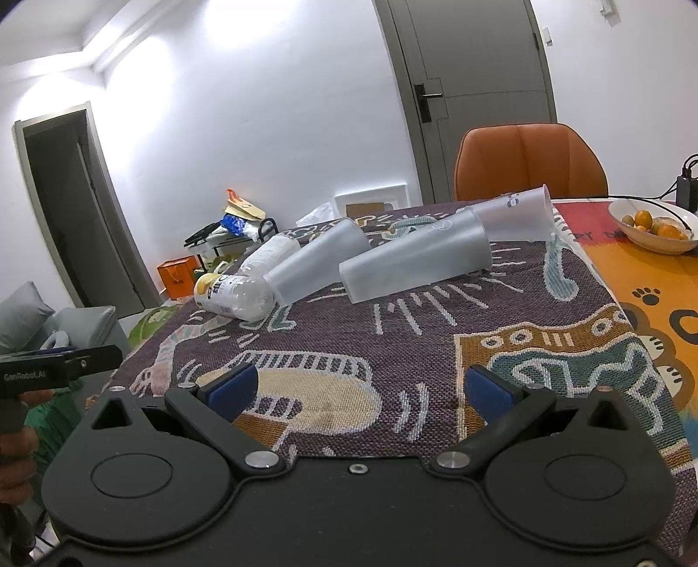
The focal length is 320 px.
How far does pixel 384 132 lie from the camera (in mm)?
1724

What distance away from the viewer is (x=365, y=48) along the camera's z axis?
147.4 cm

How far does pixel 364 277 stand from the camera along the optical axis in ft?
1.324

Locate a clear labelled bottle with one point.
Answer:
[233,294]

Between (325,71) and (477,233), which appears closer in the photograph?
(477,233)

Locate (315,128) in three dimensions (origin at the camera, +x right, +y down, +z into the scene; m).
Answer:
(-0.263, -0.966, 1.791)

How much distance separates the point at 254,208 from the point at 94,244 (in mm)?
1804

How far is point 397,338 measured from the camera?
0.338 m

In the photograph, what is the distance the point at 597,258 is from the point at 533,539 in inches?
18.96

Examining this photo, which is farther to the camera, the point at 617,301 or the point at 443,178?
the point at 443,178

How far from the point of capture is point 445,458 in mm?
57

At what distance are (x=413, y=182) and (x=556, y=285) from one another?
5.372 ft

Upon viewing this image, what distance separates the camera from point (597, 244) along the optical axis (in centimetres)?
41.4

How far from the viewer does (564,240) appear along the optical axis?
1.343 feet

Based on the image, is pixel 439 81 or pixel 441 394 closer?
pixel 441 394

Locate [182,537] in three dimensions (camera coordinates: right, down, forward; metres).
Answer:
(-0.027, 0.037, 0.033)

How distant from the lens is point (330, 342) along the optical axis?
0.362m

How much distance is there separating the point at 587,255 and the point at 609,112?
1.009 m
